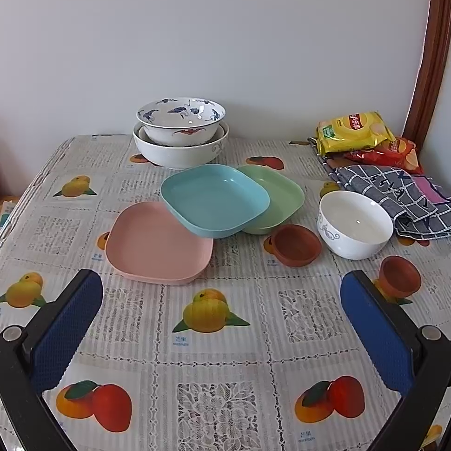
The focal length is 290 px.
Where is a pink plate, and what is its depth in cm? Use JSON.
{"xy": [160, 243], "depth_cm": 38.9}
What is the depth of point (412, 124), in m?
0.71
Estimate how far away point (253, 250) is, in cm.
40.4
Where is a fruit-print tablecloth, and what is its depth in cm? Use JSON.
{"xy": [208, 398], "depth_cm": 23.1}
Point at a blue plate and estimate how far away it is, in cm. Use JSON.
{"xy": [214, 199], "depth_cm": 43.8}
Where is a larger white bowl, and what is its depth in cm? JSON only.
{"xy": [181, 152], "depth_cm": 50.2}
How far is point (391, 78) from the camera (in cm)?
65.6
